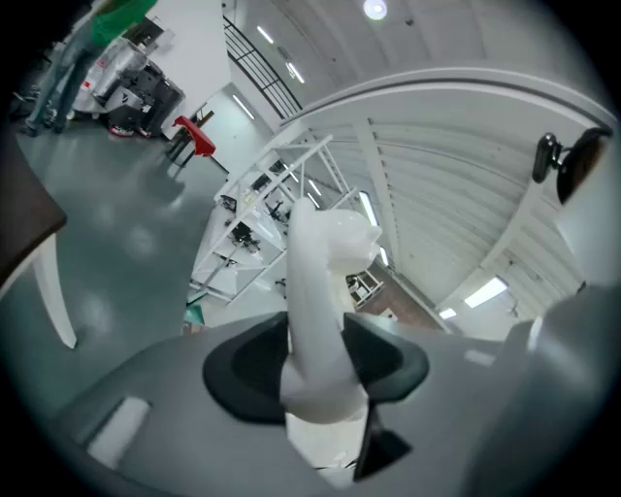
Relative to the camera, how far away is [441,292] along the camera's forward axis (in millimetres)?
2912

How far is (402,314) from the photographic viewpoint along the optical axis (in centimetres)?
449.2

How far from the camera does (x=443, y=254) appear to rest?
206.0cm

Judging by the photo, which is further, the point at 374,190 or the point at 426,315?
the point at 426,315

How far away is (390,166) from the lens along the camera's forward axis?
72.41 inches

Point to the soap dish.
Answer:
(350, 240)

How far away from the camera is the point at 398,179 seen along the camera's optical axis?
74.71 inches

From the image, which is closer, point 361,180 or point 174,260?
point 174,260

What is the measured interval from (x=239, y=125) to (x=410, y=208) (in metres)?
5.658

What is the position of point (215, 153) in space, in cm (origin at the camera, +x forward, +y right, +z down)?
(414.5, -334.8, -321.2)

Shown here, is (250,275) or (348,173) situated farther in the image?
(348,173)

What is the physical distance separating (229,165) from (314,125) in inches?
149.57

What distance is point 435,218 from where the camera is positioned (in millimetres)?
1765

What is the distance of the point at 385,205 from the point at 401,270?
3.209 meters

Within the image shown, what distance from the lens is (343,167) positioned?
302.8cm

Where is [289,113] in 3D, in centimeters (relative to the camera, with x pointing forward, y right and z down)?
(369.7, -67.9, -418.2)

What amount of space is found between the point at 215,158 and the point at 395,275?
7.915 meters

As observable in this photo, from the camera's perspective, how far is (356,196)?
12.028 feet
